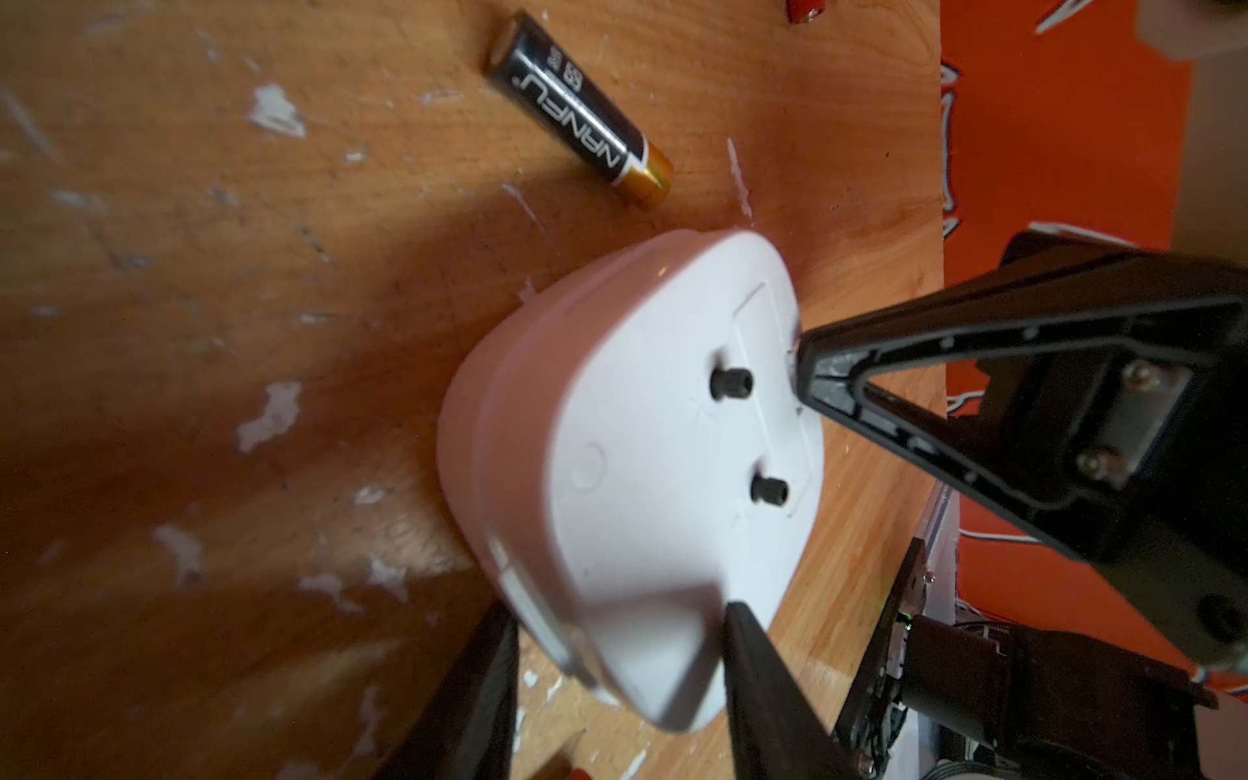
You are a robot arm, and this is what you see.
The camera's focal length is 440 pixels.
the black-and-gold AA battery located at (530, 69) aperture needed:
1.3 centimetres
